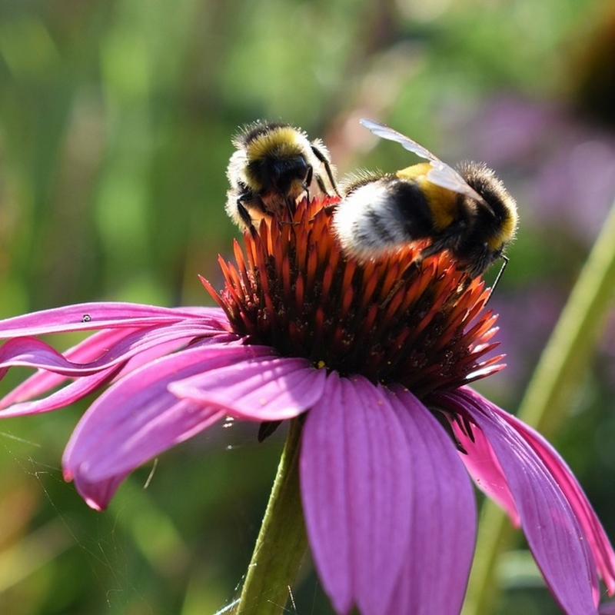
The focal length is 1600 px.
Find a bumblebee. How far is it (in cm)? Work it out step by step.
Location: (427, 210)
Endpoints: (340, 201), (516, 221)
Apparent span = √((516 − 340)² + (221 − 201)²) = 177 px
Physical span ≈ 1.8 cm
Depth = focal length × physical span / apparent span = 1600 × 1.8 / 177 = 16.3 cm
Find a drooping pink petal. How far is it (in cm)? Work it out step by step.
Location: (143, 418)
Endpoints: (66, 478), (258, 346)
Apparent span = √((258 − 66)² + (478 − 346)²) = 233 px
Physical span ≈ 1.9 cm
Depth = focal length × physical span / apparent span = 1600 × 1.9 / 233 = 13.0 cm
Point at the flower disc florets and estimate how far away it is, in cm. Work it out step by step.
Location: (358, 305)
Endpoints: (220, 261), (499, 358)
Apparent span = √((499 − 220)² + (358 − 261)²) = 295 px
Physical span ≈ 3.0 cm
Depth = focal length × physical span / apparent span = 1600 × 3.0 / 295 = 16.3 cm
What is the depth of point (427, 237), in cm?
16.1
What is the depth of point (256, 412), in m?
0.133
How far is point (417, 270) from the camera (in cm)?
16.3
